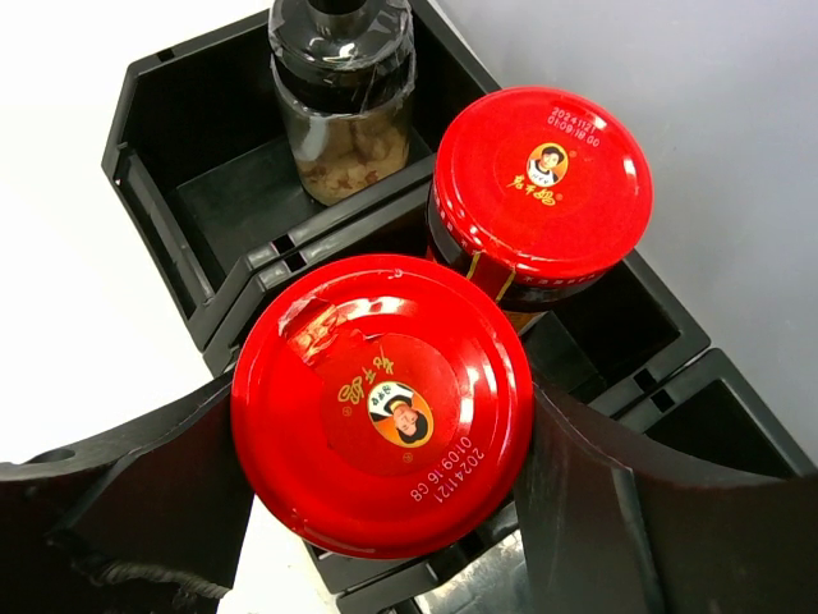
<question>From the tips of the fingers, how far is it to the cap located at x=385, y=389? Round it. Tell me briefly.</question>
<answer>0.04 m from the fingertips.</answer>
